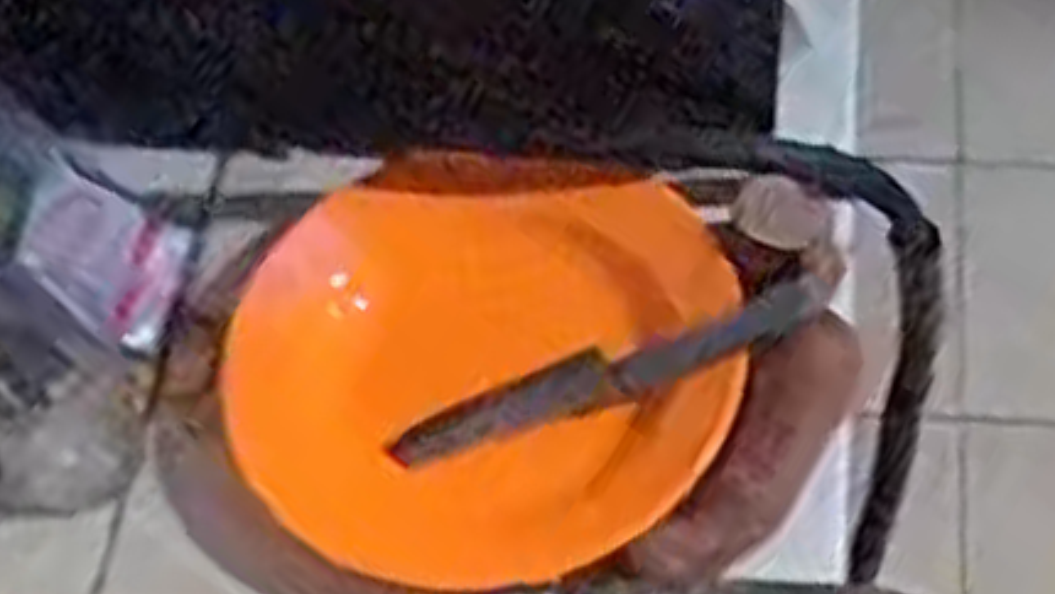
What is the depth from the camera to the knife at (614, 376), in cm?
74.2
